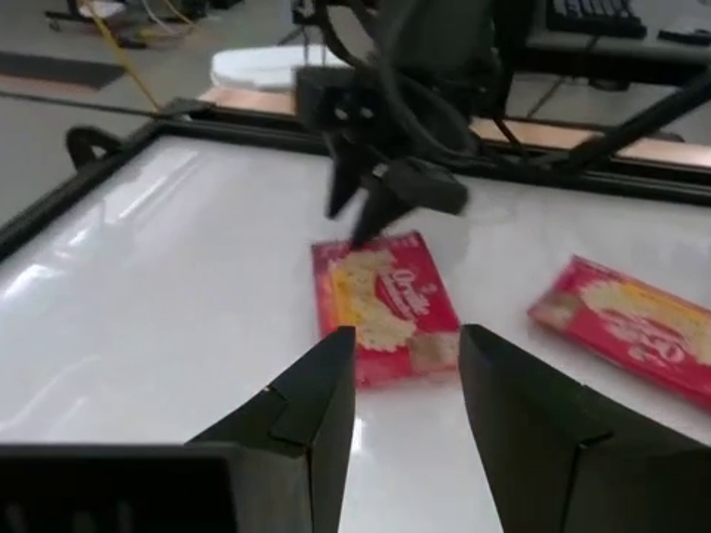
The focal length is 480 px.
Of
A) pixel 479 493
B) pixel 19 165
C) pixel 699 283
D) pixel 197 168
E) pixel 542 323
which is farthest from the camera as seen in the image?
pixel 19 165

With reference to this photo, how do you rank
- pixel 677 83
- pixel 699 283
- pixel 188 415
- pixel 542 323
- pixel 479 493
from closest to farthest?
pixel 479 493
pixel 188 415
pixel 542 323
pixel 699 283
pixel 677 83

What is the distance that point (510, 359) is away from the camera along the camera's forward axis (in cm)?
8.4

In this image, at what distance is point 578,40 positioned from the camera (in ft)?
2.573

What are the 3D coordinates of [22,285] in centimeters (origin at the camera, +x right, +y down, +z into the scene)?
(-28.1, 1.6, 40.7)

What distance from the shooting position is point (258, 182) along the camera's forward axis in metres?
0.539

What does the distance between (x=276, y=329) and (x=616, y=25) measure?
2.517 feet

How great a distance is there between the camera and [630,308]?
1.219 ft

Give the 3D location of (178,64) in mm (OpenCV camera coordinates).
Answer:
(-1185, -1354, 3233)

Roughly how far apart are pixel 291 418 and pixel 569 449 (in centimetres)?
3.6

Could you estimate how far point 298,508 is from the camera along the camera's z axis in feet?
0.180

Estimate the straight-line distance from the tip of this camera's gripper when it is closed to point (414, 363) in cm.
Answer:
22.6

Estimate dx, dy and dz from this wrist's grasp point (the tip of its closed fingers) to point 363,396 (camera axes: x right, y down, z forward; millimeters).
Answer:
(-7, 68, 218)

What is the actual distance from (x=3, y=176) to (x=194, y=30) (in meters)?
2.280

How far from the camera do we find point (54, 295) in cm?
39.8

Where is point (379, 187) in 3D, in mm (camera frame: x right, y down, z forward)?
(18, -57, 344)

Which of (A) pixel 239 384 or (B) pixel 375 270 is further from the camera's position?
(B) pixel 375 270

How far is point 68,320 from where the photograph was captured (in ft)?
1.240

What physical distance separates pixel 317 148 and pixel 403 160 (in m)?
0.291

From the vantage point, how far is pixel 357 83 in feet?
1.028

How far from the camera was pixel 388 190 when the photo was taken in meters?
0.343

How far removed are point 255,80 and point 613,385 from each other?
1.302 metres

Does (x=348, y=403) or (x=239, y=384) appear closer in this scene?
(x=348, y=403)

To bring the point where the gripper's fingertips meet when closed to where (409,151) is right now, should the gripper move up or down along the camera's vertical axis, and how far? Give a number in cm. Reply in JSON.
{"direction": "up", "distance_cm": 10.2}

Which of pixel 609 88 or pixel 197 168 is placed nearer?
pixel 197 168

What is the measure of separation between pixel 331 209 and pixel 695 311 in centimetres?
30.7

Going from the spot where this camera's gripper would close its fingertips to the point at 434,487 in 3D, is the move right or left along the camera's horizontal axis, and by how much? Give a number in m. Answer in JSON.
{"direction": "right", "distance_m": 0.034}
